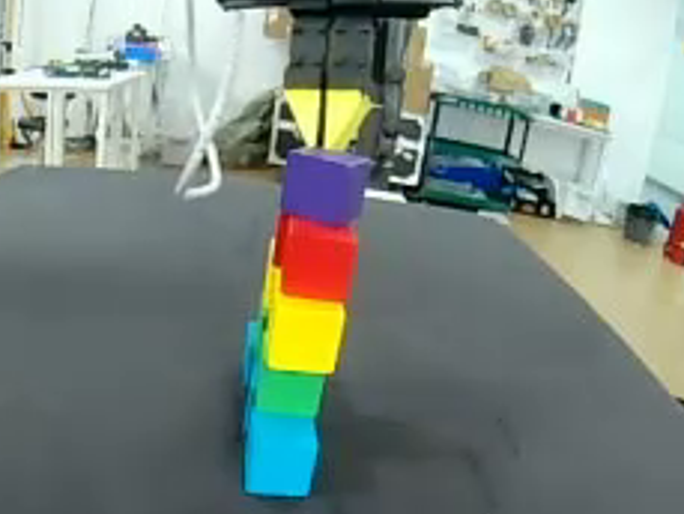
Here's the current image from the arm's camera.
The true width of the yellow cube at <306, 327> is 33 mm.
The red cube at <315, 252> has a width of 34 mm.
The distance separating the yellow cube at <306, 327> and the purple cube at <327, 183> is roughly 64 mm.
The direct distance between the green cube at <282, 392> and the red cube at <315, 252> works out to 66 mm.
